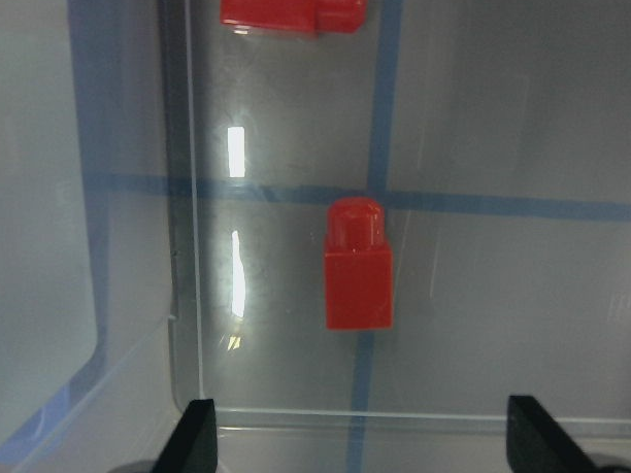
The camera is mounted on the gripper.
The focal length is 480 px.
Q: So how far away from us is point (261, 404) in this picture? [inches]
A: 11.1
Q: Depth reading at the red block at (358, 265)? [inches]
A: 8.7
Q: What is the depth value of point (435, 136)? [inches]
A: 9.2
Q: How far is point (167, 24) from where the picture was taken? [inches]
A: 8.7
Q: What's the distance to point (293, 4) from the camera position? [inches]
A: 7.4
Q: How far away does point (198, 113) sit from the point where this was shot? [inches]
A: 9.1
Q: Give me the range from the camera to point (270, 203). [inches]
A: 9.7
